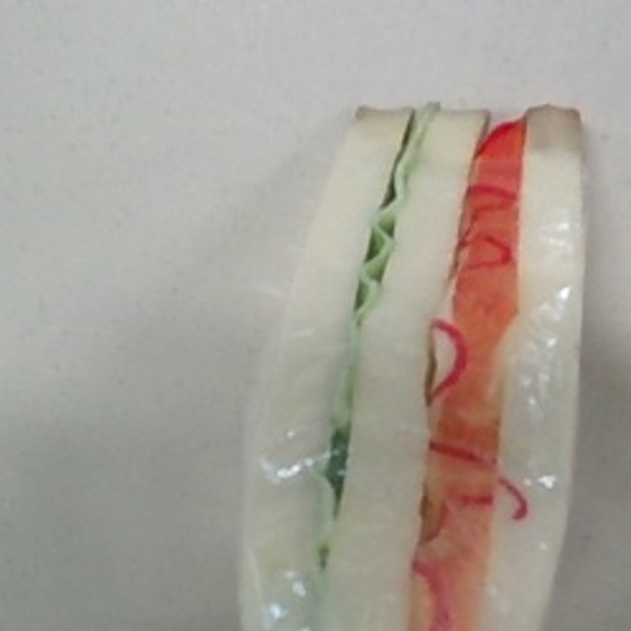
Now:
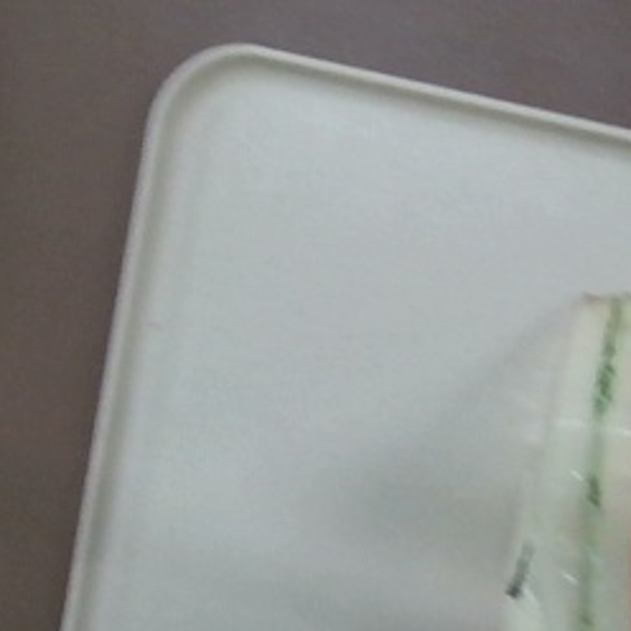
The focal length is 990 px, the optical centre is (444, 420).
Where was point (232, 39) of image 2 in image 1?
out of view
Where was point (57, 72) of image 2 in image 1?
out of view
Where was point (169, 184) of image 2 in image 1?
out of view
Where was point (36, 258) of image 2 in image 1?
out of view
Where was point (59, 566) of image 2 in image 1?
out of view
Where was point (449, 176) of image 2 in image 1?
out of view
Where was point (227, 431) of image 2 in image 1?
out of view
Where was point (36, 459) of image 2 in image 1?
out of view
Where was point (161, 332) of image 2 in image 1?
out of view
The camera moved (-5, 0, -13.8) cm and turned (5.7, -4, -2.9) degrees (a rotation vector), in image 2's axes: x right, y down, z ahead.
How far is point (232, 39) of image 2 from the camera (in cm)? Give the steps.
Same point in image 1: out of view, so can't triangulate
Depth by eye ≈ 34.7 cm
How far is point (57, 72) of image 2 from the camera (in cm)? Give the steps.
Same point in image 1: out of view, so can't triangulate
Depth by eye ≈ 35.5 cm
